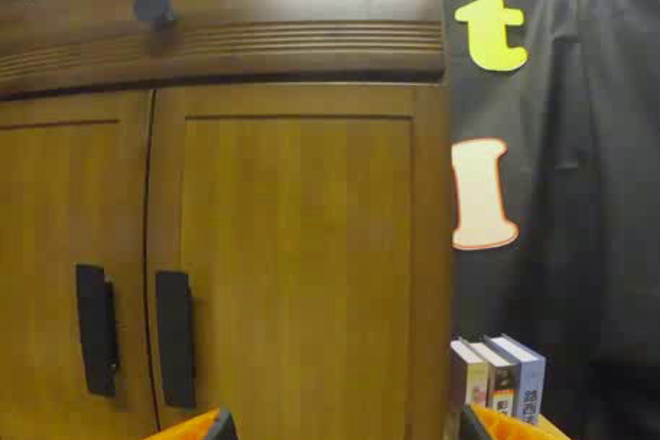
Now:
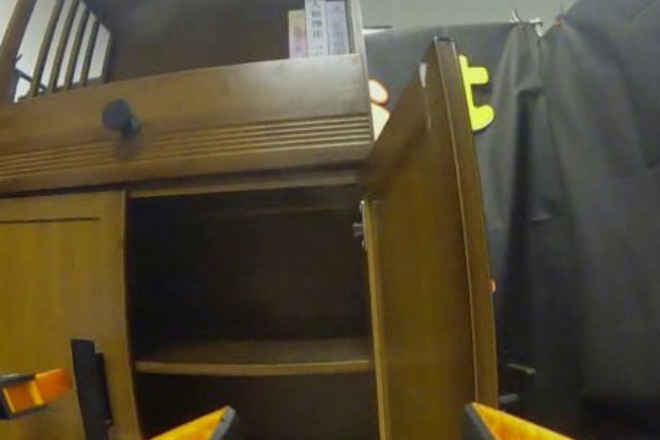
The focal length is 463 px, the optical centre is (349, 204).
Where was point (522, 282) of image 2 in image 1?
[541, 232]
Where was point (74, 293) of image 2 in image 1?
[83, 207]
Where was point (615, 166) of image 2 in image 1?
[652, 123]
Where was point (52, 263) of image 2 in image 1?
[59, 172]
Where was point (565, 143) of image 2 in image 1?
[599, 95]
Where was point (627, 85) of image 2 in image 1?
out of view
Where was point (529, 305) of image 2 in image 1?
[546, 256]
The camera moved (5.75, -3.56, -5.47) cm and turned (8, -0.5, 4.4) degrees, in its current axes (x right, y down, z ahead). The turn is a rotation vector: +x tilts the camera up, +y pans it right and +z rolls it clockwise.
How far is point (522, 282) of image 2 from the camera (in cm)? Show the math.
Same point in image 1: (541, 232)
Lens distortion: too large to triangulate
Depth by eye: about 114.2 cm
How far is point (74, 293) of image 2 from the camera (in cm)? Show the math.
Same point in image 1: (83, 207)
Lens distortion: too large to triangulate
Depth by eye: about 45.8 cm
